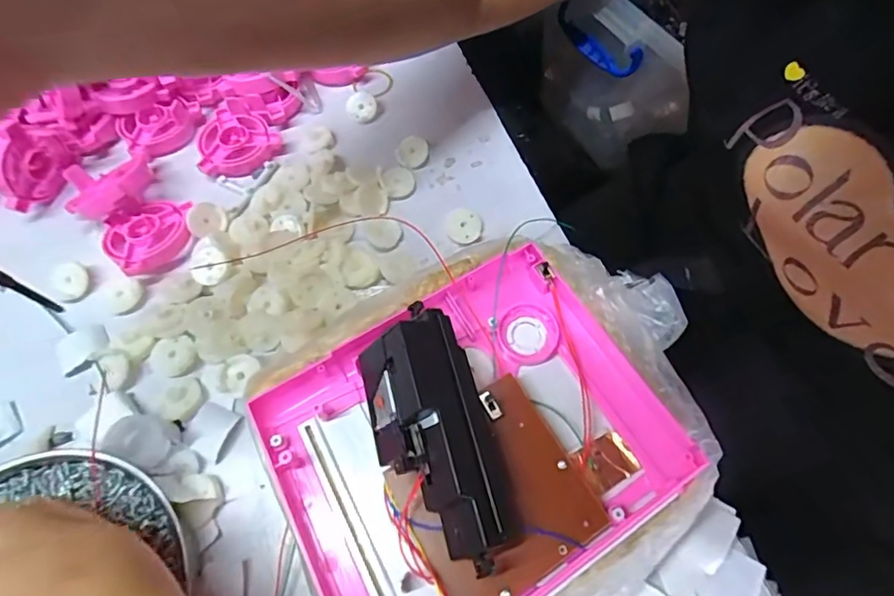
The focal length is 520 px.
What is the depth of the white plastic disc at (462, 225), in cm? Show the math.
Endpoints: (464, 208), (464, 246)
Real size ~ 2.4 cm
Apparent size = 246 - 208 = 38 px
Distance = focal length * real size / apparent size = 520 * 2.4 / 38 = 32.8 cm
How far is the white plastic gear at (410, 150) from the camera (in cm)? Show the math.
Endpoints: (395, 153), (429, 153)
Real size ~ 2.4 cm
Apparent size = 429 - 395 = 34 px
Distance = focal length * real size / apparent size = 520 * 2.4 / 34 = 36.7 cm
